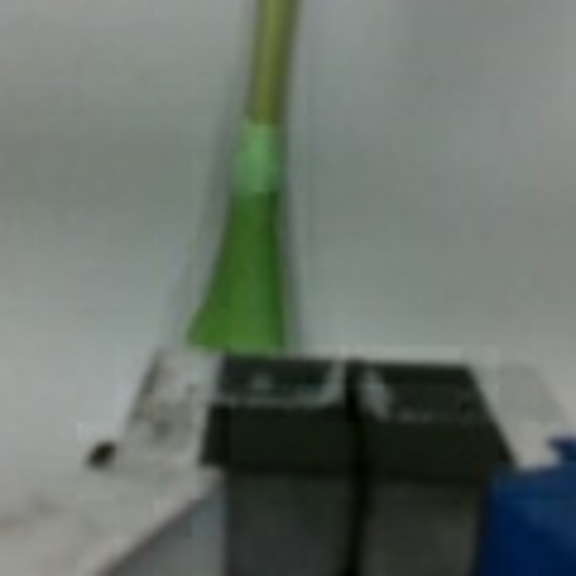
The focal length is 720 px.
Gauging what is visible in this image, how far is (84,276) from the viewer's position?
0.121 metres

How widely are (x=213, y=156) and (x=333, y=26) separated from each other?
0.084ft

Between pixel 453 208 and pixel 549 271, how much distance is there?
0.067 feet

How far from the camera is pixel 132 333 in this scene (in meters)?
0.127

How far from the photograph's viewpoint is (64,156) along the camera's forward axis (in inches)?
4.36

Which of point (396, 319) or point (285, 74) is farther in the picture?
point (396, 319)

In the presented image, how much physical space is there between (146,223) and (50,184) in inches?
0.60

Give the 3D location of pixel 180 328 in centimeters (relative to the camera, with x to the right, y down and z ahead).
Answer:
(-2.3, 0.3, 12.6)

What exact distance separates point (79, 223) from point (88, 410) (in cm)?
3.7

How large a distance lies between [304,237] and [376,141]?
1.9cm

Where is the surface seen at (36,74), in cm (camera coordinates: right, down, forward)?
(-3.9, -3.4, 10.5)

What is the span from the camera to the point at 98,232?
0.117 m

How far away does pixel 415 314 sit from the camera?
0.410 ft

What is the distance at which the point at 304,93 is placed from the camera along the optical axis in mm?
106

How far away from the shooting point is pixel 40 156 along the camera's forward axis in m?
0.111

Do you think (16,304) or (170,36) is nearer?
(170,36)

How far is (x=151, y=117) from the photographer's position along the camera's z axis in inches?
4.23

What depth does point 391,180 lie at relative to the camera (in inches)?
4.44

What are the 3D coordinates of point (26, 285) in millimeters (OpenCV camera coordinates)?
(-48, -4, 122)

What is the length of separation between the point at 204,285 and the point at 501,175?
5.1 cm
